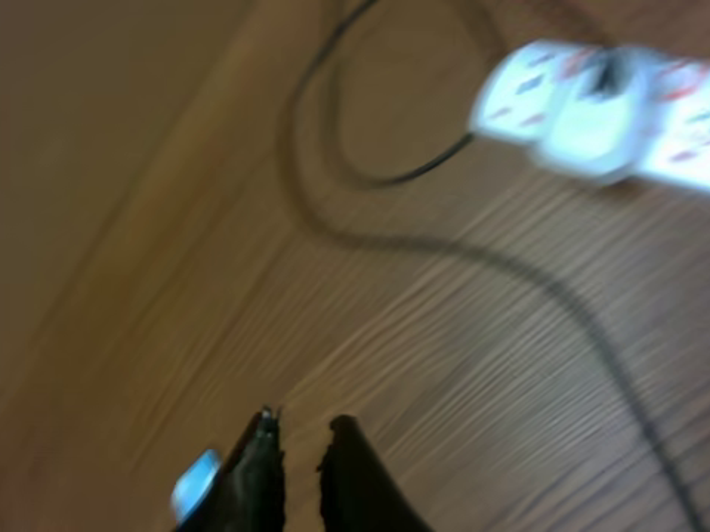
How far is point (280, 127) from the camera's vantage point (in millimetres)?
484

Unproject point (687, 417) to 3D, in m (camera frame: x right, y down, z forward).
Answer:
(0.185, 0.085, 0.283)

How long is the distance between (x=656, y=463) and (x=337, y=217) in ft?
0.92

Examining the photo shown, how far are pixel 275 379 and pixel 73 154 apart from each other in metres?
0.37

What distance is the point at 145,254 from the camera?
0.58 meters

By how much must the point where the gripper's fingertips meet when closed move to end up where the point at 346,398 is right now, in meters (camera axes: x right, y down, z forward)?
(0.001, 0.076, 0.307)

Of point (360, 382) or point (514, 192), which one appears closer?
point (514, 192)

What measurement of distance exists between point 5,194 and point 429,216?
1.664 ft

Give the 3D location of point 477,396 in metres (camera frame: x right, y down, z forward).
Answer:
(0.085, 0.092, 0.346)

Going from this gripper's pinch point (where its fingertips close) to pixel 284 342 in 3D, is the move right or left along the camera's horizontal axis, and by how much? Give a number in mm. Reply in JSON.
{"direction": "left", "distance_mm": 58}

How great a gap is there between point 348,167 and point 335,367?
176 mm

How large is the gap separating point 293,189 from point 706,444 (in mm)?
356

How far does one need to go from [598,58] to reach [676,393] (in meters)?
0.20

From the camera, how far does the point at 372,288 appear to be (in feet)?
1.32

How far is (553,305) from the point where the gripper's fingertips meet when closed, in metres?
0.27

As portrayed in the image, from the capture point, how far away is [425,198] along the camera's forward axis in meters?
0.39

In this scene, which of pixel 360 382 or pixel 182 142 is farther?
pixel 182 142

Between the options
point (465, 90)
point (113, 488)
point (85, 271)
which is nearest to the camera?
point (465, 90)

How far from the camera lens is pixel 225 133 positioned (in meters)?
0.53

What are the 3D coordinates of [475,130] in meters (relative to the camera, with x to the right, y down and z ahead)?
(0.090, -0.103, 0.372)

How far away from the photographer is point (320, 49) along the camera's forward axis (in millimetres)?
469

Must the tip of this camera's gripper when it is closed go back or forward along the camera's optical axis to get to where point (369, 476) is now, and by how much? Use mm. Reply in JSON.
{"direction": "back", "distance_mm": 26}

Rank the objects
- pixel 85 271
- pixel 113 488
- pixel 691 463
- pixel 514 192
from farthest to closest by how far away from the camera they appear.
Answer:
pixel 85 271, pixel 113 488, pixel 514 192, pixel 691 463

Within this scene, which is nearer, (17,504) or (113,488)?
(113,488)

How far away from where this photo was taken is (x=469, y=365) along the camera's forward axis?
1.153ft

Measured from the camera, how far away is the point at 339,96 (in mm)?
447

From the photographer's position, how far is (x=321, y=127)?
0.45 metres
